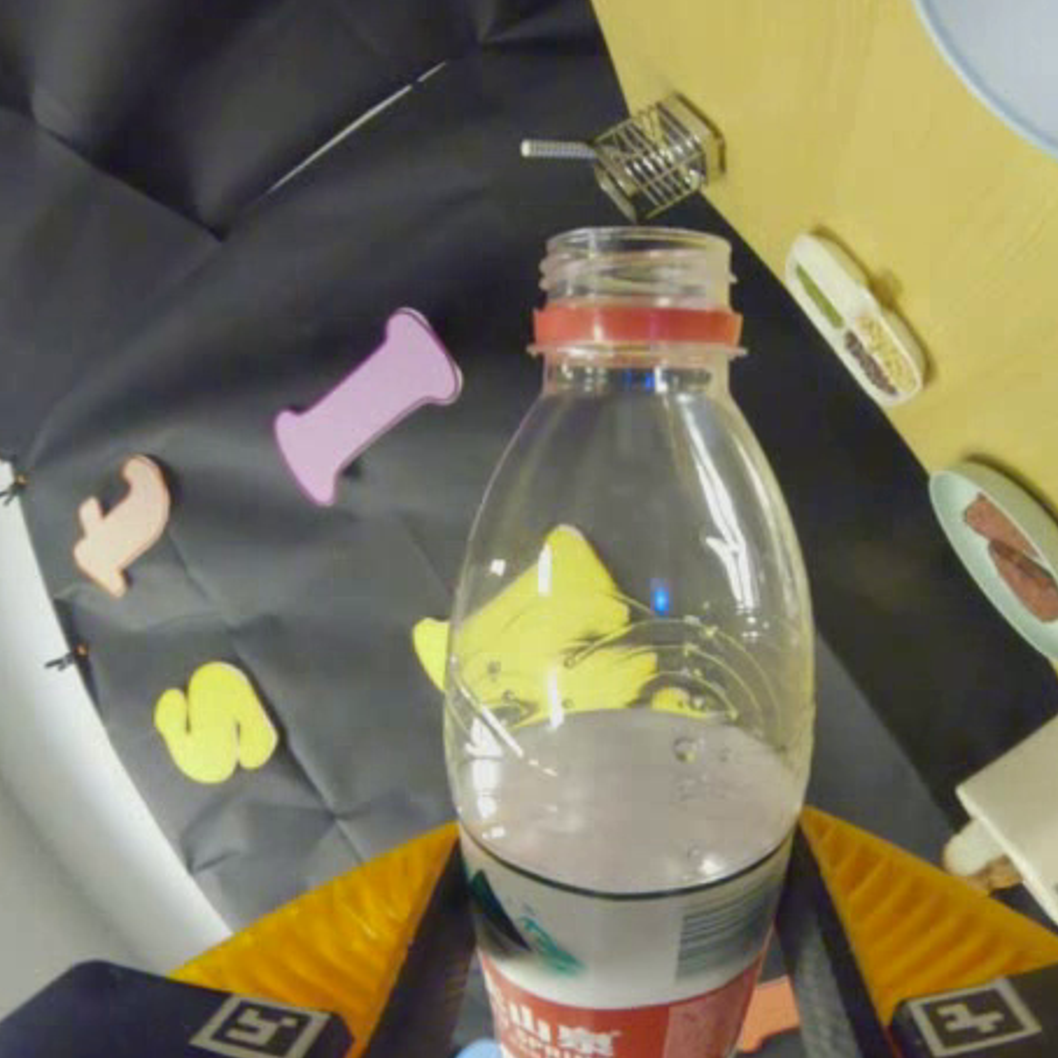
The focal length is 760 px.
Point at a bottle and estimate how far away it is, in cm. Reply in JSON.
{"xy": [630, 621], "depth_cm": 9.9}
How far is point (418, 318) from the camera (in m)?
0.931
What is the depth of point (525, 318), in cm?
89.3
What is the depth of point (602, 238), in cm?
9.8
